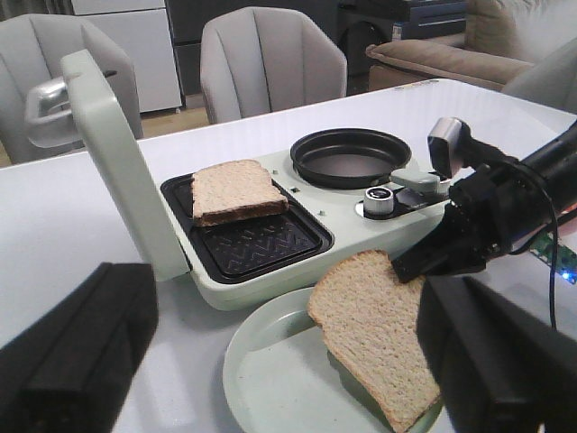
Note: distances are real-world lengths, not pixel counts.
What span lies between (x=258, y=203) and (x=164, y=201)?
130mm

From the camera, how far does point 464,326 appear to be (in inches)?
3.45

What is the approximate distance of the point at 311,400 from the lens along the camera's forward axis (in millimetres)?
359

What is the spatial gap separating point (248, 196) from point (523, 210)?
28.2cm

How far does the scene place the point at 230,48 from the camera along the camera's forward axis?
137.2 centimetres

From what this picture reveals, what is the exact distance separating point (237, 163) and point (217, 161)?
7.84 inches

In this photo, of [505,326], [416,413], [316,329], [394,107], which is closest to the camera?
[505,326]

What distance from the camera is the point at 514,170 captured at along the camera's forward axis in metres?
0.37

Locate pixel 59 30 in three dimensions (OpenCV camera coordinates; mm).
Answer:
(-792, -571, 1533)

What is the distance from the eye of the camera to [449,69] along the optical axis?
1.63 m

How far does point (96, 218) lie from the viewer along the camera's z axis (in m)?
0.64

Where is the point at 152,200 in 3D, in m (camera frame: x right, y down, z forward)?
(-0.101, 0.003, 0.328)

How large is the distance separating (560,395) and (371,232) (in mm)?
400

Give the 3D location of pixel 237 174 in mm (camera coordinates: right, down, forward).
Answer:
(-67, -28, 568)

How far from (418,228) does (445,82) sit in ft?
2.52

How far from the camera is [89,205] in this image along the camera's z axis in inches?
26.50

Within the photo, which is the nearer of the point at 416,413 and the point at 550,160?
the point at 416,413

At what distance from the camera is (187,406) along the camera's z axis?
36.7 centimetres

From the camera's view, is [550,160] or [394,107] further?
[394,107]

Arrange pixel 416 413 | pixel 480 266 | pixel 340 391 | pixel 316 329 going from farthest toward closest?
1. pixel 316 329
2. pixel 480 266
3. pixel 340 391
4. pixel 416 413

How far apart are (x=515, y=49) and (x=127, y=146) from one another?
1962mm

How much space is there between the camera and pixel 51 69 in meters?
1.54
